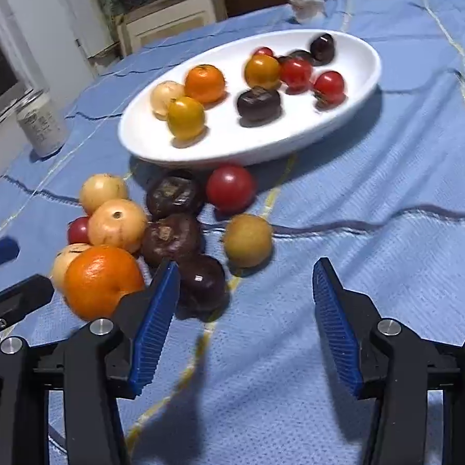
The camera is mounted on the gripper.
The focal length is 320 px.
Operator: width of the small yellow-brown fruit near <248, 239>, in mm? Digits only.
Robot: 26
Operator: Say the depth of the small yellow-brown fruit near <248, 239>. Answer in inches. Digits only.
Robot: 6.5
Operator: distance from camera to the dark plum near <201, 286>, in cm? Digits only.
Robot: 14.6
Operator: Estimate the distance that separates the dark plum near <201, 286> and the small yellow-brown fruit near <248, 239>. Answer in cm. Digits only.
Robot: 3.5
